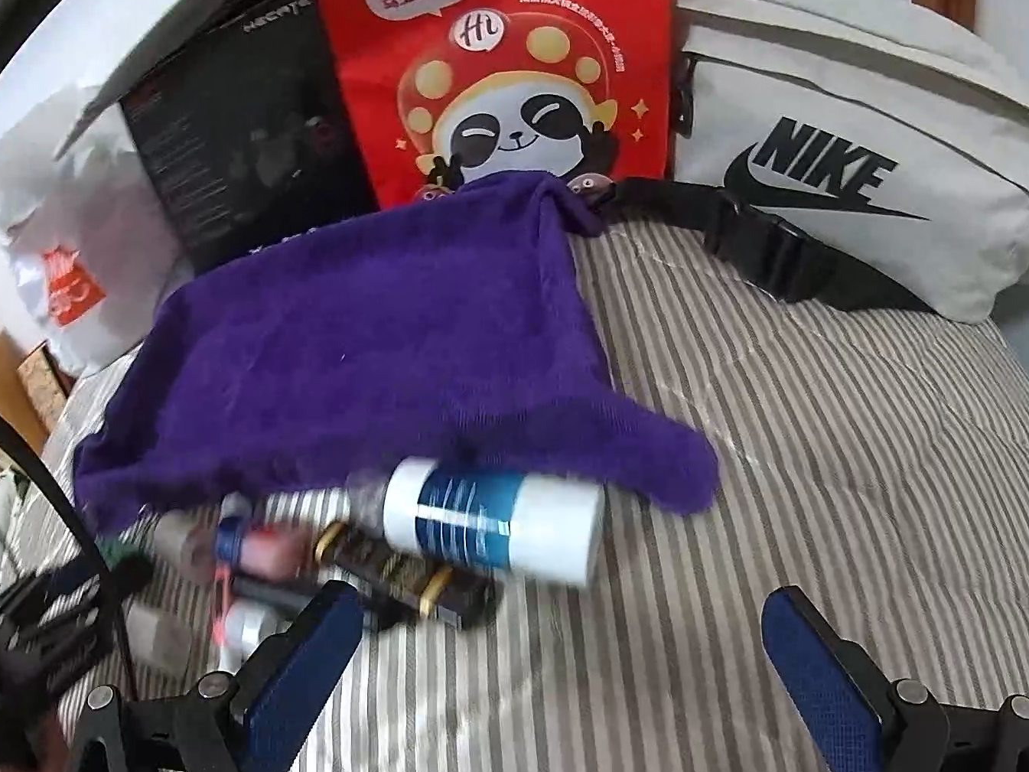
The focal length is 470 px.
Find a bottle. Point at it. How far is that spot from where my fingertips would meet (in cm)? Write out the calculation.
Where the fingertips would meet: pixel (566, 580), depth ~ 12.9 cm
Bottle: pixel (486, 519), depth ~ 15.1 cm
Ahead = object depth - fingertip depth = 15.1 - 12.9 = 2.2 cm
Right of the fingertips ~ -2.6 cm
Down from the fingertips ~ -1.4 cm
Total distance = sqrt(ahead**2 + right**2 + down**2) = sqrt(2.2**2 + (-2.6)**2 + (-1.4)**2) = 3.7 cm
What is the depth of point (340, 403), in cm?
22.9
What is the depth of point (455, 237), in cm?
29.7
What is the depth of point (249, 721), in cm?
5.5
